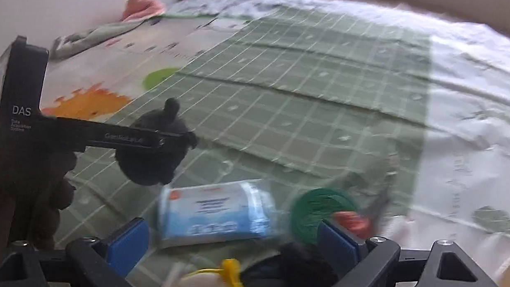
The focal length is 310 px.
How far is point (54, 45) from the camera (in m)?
1.020
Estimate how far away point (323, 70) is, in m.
0.625
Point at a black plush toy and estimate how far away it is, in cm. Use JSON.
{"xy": [145, 169], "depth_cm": 29.8}
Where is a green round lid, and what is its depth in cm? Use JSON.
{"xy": [316, 205], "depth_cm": 27.2}
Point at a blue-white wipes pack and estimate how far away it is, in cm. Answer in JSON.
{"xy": [231, 210], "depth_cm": 35.6}
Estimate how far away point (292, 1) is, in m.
1.094
